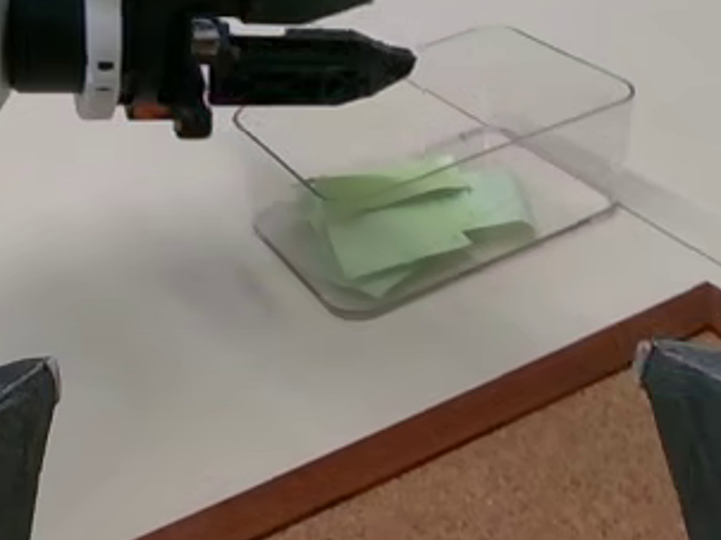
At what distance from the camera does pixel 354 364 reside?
0.35m

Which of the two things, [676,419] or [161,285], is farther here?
[161,285]

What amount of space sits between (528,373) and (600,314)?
0.06 meters

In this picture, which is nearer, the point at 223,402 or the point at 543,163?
the point at 223,402

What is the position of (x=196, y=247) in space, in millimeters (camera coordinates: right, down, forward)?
(-73, -10, 417)

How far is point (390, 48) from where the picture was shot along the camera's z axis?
35.7 cm

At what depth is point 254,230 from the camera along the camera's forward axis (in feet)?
1.39

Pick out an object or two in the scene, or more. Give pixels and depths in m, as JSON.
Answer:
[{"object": "green note", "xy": [402, 218], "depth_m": 0.381}]

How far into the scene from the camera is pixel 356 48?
0.34 meters

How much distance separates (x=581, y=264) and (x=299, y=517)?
0.563 ft

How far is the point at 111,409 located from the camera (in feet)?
1.09

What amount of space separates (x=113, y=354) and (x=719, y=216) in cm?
25.5

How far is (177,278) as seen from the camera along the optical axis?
1.309 ft

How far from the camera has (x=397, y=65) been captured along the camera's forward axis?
36.0cm

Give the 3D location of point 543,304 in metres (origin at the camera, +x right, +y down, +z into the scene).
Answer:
(0.069, 0.013, 0.368)

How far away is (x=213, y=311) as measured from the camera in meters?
0.38

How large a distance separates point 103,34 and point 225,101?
51 millimetres

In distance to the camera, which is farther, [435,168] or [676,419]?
[435,168]
